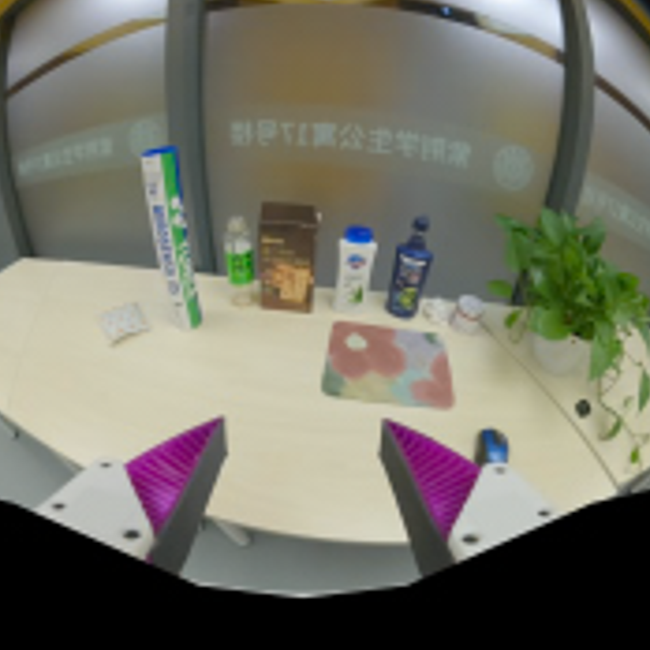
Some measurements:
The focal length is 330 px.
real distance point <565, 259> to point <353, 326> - 488 millimeters
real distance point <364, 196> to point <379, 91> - 270 millimeters
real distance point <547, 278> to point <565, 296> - 83 millimeters
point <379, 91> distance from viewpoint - 593 millimeters
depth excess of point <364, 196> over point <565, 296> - 222 millimeters
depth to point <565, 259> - 501 millimeters
